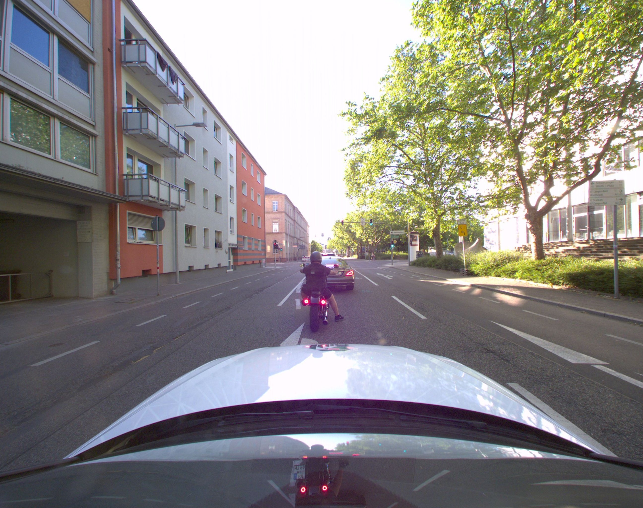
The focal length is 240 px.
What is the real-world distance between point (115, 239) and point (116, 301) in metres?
2.60

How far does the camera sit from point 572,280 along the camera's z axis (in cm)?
876

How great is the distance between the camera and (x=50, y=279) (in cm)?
905

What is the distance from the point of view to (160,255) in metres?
12.1

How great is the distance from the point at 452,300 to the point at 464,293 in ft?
5.31

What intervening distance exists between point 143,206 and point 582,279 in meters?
17.8

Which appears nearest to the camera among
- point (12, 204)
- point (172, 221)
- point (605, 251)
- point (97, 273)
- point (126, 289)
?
point (12, 204)

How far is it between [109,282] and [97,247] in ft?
4.77

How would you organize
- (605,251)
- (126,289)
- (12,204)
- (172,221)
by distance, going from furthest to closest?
(605,251) > (172,221) > (126,289) > (12,204)

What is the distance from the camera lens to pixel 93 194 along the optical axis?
7995mm

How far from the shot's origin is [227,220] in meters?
20.1

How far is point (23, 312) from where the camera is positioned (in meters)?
6.77

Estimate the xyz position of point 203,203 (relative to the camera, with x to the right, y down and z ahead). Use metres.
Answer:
(-8.63, -3.44, 16.97)

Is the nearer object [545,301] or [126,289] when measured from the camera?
[545,301]

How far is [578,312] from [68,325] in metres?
12.7

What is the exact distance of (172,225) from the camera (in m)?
13.1

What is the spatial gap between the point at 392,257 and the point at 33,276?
48.3 metres

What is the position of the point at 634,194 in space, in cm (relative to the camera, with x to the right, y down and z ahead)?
(2288, -422, 1786)

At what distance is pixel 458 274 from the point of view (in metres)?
15.5

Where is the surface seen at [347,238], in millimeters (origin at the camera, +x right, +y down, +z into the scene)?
(6592, -4201, 73004)

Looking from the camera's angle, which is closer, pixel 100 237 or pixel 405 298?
pixel 405 298

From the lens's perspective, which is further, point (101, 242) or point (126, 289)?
point (126, 289)

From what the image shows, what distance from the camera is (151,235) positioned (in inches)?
483
